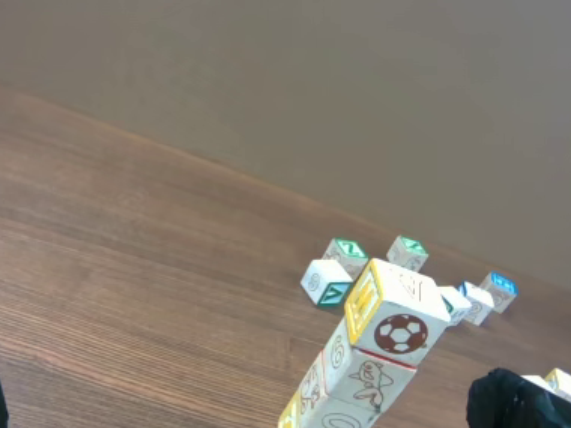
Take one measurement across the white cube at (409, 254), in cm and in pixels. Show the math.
Physical size ≈ 4.0 cm
Endpoints: (391, 247), (426, 260)
Apparent size = sqrt((426 - 391)^2 + (260 - 247)^2) = 37 px
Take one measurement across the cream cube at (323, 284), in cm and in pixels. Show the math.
Physical size ≈ 3.8 cm
Endpoints: (310, 298), (340, 268)
Apparent size = sqrt((340 - 310)^2 + (298 - 268)^2) = 42 px
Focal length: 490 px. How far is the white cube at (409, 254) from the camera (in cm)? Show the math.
Distance = focal length * physical size / apparent size = 490 * 4.0 / 37 = 53.0 cm
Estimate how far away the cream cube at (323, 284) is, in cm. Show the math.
Distance = focal length * physical size / apparent size = 490 * 3.8 / 42 = 44.3 cm
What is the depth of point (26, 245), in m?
0.365
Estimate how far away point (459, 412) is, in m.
0.383
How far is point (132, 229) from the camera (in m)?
0.433
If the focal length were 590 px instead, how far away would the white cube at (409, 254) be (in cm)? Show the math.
Distance = focal length * physical size / apparent size = 590 * 4.0 / 37 = 63.8 cm
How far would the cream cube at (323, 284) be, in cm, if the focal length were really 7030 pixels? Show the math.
Distance = focal length * physical size / apparent size = 7030 * 3.8 / 42 = 636.0 cm
